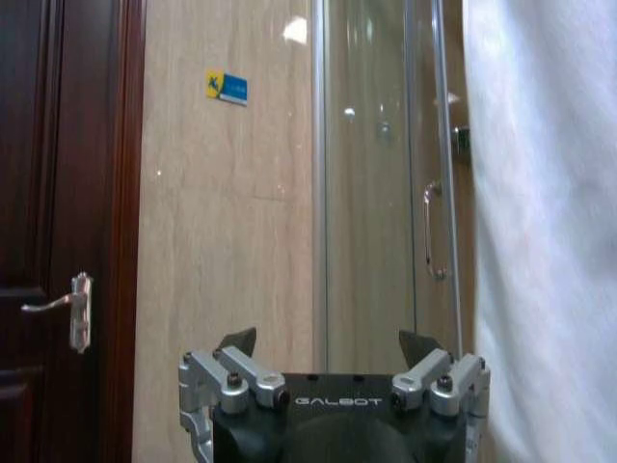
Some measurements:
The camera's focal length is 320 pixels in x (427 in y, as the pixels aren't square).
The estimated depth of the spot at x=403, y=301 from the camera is 28.4 in.
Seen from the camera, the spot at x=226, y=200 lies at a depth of 35.0 in.
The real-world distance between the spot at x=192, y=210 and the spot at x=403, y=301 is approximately 22.5 in.
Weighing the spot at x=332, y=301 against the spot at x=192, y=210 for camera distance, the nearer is the spot at x=192, y=210.
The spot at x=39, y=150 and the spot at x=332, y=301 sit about 32.4 in from each other.
